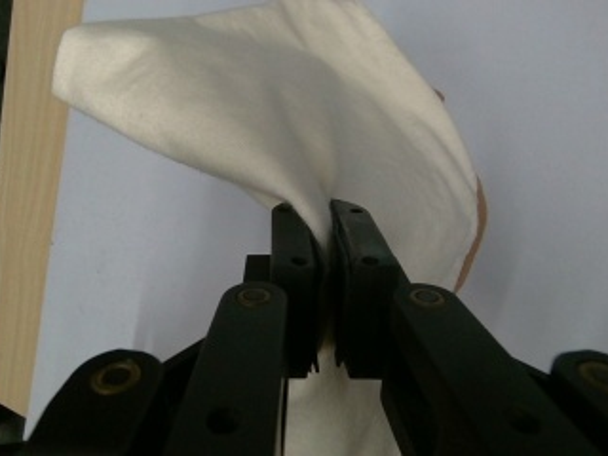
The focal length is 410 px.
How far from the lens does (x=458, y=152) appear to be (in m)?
0.168

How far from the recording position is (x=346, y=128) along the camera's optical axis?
15.0 centimetres

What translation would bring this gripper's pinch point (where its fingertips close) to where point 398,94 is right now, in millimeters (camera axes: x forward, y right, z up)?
(50, 32, 60)

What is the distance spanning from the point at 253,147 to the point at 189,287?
0.758ft

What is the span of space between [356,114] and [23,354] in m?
0.416

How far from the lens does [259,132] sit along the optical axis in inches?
4.31

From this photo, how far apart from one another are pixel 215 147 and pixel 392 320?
61mm

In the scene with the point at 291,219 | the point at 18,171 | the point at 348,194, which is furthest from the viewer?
the point at 18,171

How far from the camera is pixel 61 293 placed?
347 millimetres

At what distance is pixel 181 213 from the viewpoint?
30.6cm

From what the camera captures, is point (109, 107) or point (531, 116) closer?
point (109, 107)

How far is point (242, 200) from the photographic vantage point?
292 mm

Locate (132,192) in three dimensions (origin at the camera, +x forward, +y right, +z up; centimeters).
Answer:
(31.5, -13.4, 2.7)

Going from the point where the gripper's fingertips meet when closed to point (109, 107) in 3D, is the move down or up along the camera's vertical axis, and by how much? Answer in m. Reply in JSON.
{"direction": "up", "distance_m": 0.041}

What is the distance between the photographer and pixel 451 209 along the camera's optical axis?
0.168 meters

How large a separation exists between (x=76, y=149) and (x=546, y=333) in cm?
35.8

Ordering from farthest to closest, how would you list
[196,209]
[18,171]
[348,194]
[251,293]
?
[18,171], [196,209], [348,194], [251,293]

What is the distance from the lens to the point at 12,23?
34.6cm

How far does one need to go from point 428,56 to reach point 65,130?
0.973ft

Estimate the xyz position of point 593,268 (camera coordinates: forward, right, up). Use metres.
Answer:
(0.240, 0.165, -0.023)

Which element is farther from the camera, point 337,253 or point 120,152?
point 120,152

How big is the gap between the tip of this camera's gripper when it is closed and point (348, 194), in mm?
33

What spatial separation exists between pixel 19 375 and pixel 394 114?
17.40 inches

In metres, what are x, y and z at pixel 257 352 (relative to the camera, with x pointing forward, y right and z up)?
(0.060, -0.007, -0.018)

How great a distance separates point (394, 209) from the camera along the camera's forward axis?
6.01 inches

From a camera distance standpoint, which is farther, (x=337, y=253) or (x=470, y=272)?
(x=470, y=272)

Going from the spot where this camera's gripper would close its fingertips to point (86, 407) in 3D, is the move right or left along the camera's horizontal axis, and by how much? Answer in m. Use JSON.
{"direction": "left", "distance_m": 0.033}
